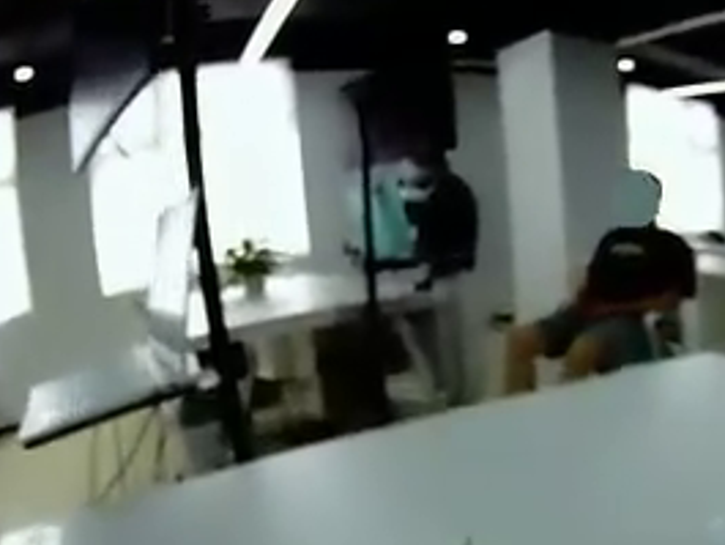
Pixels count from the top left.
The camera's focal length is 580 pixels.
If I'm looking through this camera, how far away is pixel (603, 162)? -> About 3.929 m.
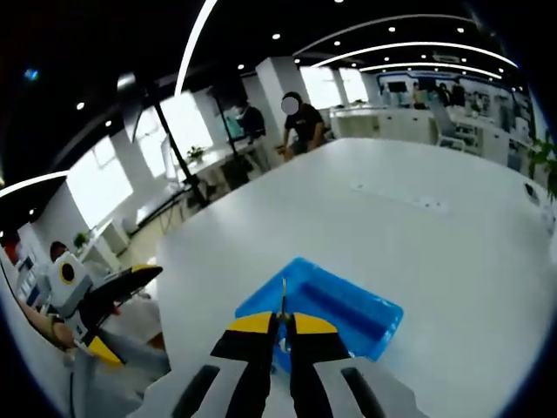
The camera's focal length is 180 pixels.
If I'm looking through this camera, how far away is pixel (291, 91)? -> About 3.187 m.
